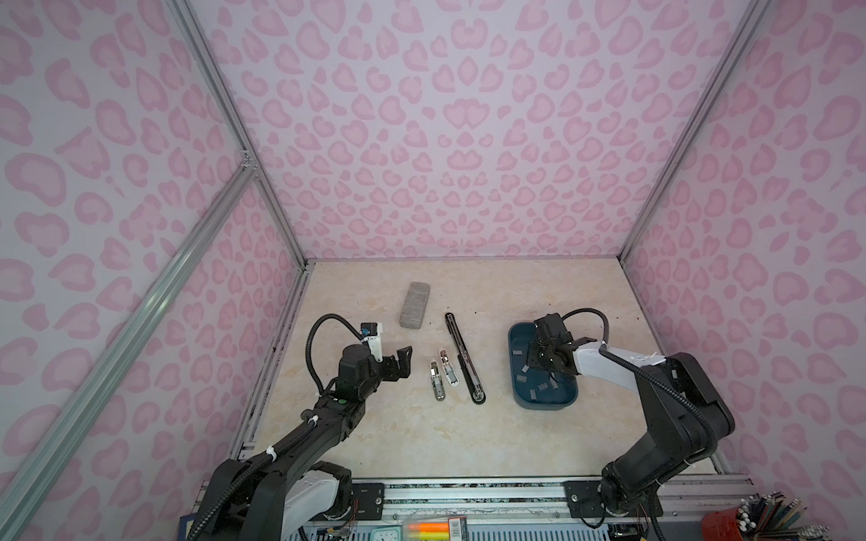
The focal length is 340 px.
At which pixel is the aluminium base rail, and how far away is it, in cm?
(683, 497), 76.0 cm
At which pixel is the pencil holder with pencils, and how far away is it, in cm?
(766, 515), 62.4 cm
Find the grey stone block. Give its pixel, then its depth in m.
(412, 312), 1.050 m
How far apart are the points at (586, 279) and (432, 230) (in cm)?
56.5
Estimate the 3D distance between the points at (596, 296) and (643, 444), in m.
0.638
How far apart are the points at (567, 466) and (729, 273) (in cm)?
61.5
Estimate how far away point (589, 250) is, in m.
1.257
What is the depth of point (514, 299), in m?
1.125
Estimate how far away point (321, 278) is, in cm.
119.2
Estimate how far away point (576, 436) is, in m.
0.843
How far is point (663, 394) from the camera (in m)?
0.475
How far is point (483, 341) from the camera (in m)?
1.016
